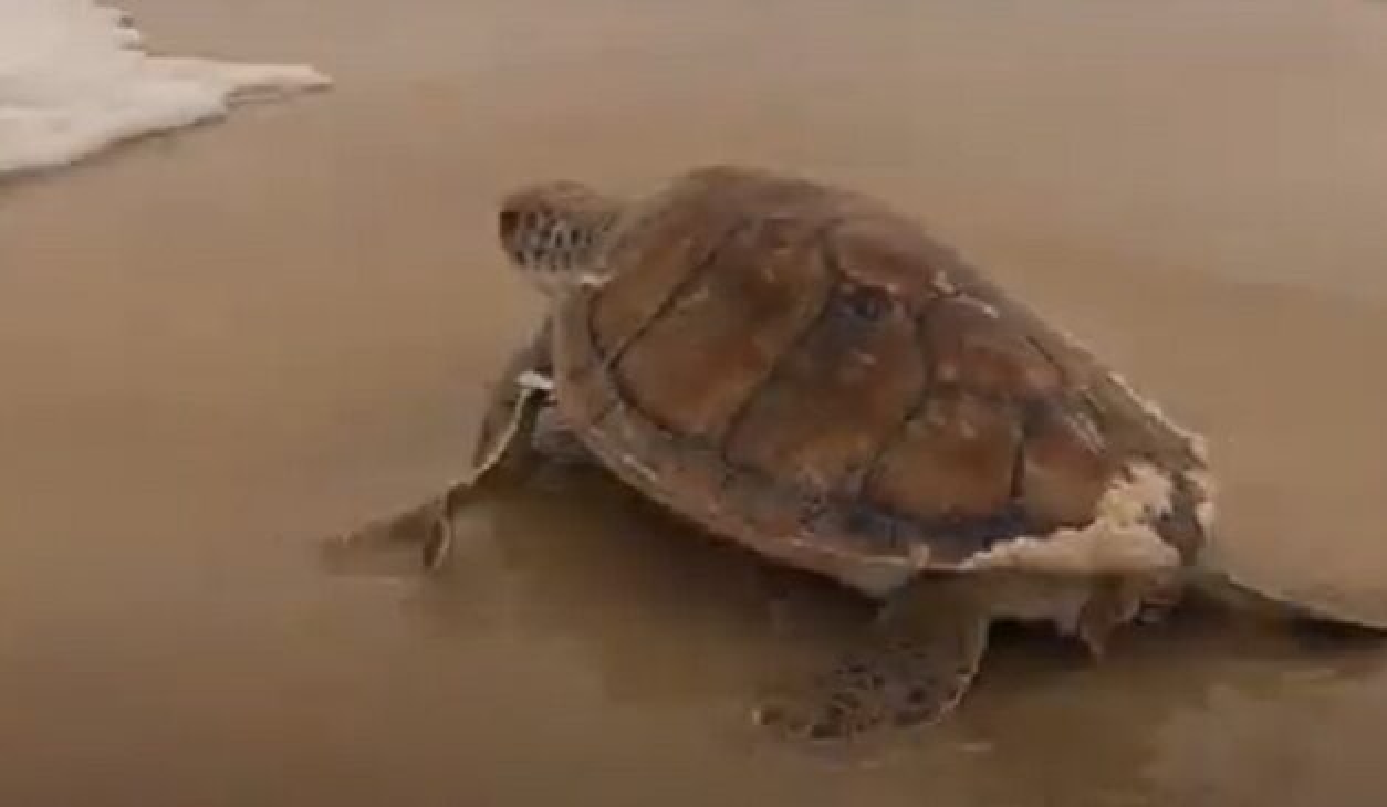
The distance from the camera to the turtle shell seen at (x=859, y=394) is 249 centimeters.
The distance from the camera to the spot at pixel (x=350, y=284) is 309 centimeters.
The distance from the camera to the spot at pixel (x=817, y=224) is 263 centimeters.
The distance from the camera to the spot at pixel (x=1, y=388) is 284 centimeters.
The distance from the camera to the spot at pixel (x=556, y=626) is 254 centimeters.
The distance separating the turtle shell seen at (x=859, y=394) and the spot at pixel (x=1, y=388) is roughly 68 centimeters.
